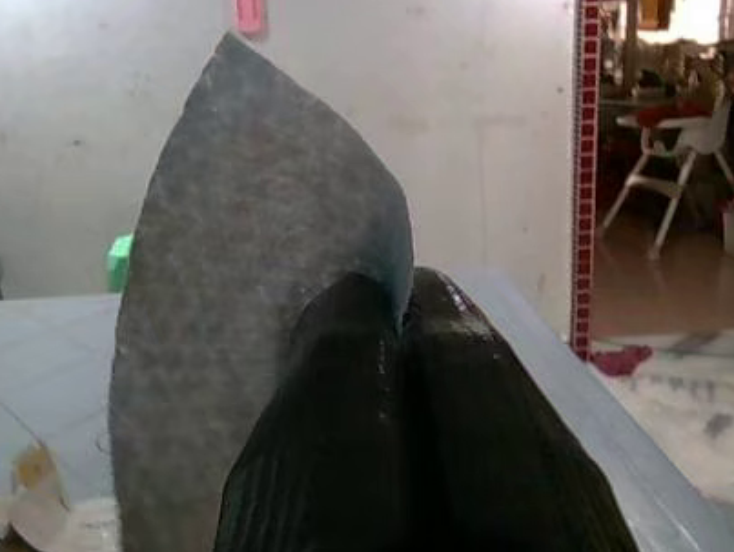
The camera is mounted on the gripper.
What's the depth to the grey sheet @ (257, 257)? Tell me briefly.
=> It's roughly 101 mm from the lens.
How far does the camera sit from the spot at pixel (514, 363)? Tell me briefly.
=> Its depth is about 74 mm.
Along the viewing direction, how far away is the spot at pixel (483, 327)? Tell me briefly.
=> I'd say 79 mm.
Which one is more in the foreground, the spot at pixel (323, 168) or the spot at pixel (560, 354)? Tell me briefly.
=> That's the spot at pixel (323, 168).
